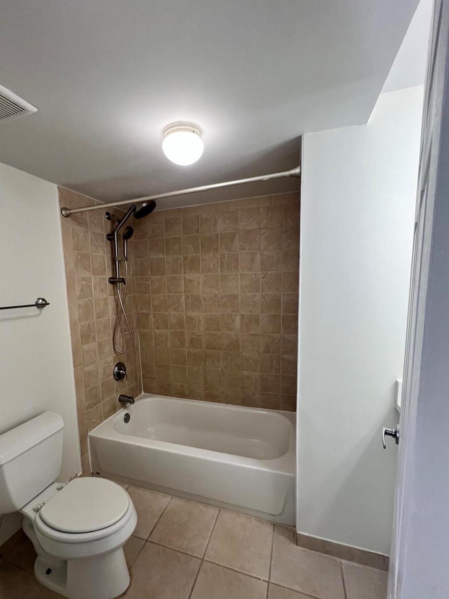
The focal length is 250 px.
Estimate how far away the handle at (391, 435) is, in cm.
81.9
